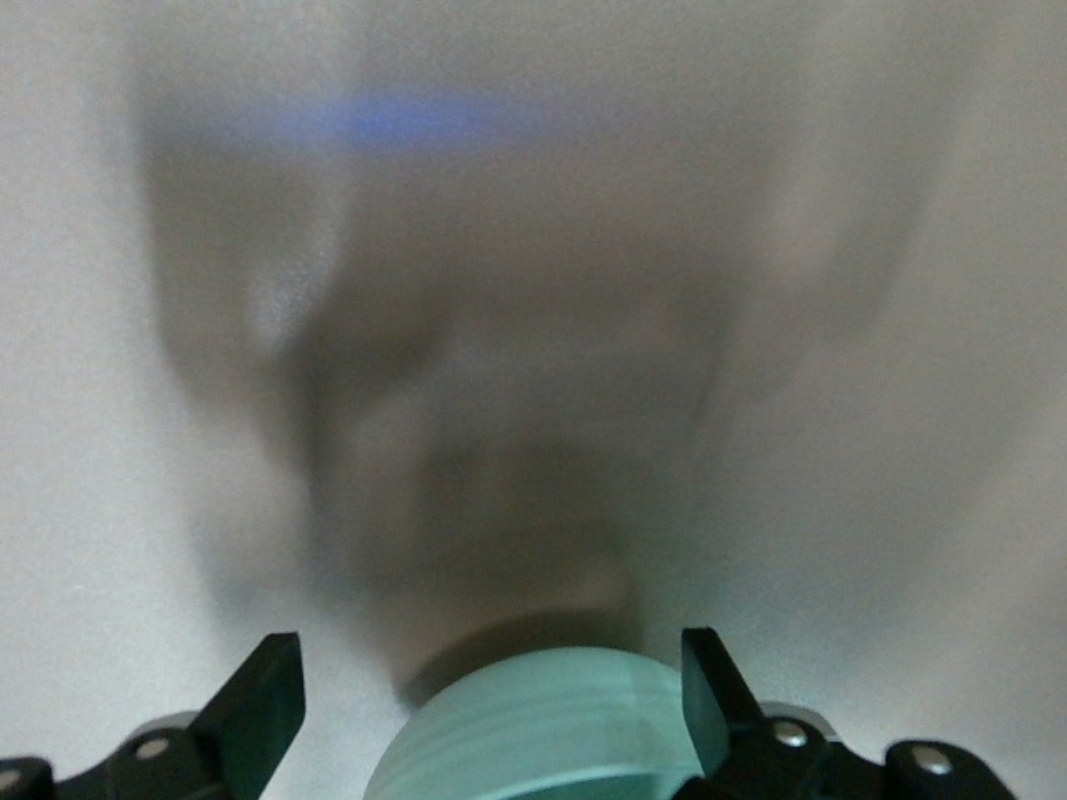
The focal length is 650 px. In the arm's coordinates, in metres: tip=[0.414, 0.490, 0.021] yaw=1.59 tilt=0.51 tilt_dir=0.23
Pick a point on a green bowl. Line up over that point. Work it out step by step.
Green bowl: pixel (534, 734)
Where the gripper would land: (488, 569)
Gap right in the image ≈ 0.008 m
Gap up in the image ≈ -0.014 m
Image right, in the arm's axes = (cos(yaw), sin(yaw)) = (cos(1.59), sin(1.59)) = (-0.019, 1.000)
Image up, in the arm's axes = (-sin(yaw), cos(yaw)) = (-1.000, -0.019)
Move = gap right × image right + gap up × image up = 0.008 × (-0.019, 1.000) + (-0.014) × (-1.000, -0.019) = (0.014, 0.008) m
Target = tip + move = (0.414, 0.490) + (0.014, 0.008) = (0.428, 0.498) m
Distance to move = √(0.014² + 0.008²) = 0.016 m
Lined up before the move (within 0.02 m)? 0.016 < 0.02, so yes
